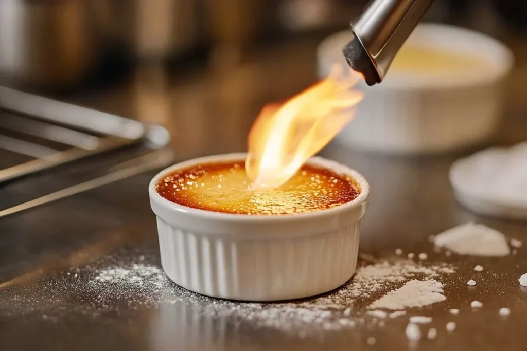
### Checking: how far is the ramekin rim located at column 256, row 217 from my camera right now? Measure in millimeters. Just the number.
461

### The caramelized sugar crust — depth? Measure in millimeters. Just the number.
485

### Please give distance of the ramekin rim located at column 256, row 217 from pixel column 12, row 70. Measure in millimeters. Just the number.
338

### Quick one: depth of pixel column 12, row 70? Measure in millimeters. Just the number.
748

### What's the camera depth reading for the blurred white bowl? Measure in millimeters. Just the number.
642

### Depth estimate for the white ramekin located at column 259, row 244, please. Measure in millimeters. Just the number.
466

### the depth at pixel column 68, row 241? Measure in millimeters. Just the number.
539

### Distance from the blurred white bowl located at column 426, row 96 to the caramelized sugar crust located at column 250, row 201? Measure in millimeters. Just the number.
192

